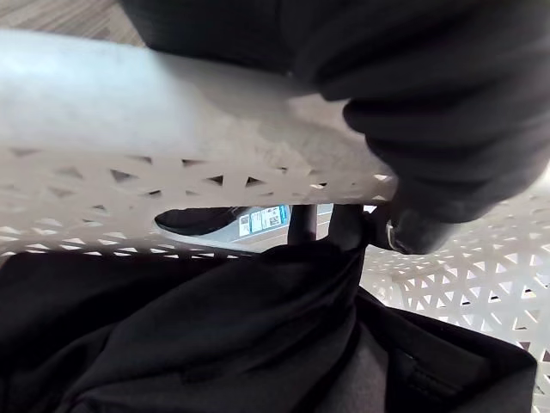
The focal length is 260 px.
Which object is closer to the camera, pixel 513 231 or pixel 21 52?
pixel 21 52

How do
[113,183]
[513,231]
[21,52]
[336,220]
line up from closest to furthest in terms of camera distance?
[21,52], [113,183], [336,220], [513,231]

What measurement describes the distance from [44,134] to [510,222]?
0.643 feet

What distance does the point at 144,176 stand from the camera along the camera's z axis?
64 mm

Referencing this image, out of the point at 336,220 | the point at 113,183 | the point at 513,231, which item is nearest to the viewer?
the point at 113,183

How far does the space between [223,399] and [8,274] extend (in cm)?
12.5

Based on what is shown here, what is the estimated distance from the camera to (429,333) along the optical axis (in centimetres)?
9.0

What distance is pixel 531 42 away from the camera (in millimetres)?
39

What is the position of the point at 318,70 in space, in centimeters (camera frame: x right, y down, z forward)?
(0.7, -2.8, 5.0)

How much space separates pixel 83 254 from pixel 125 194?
81 mm

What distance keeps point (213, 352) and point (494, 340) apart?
3.64 inches

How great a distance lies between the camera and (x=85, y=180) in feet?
0.207

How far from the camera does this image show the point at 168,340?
0.074 metres

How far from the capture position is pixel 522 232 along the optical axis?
0.147 metres

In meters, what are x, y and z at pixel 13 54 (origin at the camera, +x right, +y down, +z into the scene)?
(-0.044, -0.026, 0.042)

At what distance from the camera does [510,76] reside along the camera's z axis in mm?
42

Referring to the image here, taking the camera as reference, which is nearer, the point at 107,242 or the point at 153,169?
the point at 153,169

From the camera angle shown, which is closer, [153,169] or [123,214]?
[153,169]

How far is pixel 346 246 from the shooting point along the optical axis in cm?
10.4

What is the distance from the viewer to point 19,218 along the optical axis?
0.084m

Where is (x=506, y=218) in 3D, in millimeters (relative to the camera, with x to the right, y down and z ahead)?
(123, 2, 144)

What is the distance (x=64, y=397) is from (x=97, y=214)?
52 mm

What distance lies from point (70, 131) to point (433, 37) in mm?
65
